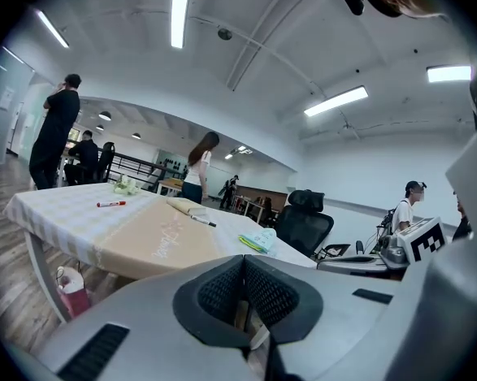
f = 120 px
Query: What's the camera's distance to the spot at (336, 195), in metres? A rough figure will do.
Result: The spot at (336, 195) is at a depth of 2.79 m.
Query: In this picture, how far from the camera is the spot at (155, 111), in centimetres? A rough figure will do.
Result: From the lens, the spot at (155, 111) is about 250 cm away.
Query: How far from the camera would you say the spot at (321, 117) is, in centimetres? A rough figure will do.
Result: The camera is separated from the spot at (321, 117) by 276 cm.
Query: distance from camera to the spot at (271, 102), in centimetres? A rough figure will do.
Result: Looking through the camera, the spot at (271, 102) is about 324 cm away.
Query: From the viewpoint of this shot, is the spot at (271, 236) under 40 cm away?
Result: Nope.
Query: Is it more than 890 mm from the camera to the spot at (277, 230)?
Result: Yep.
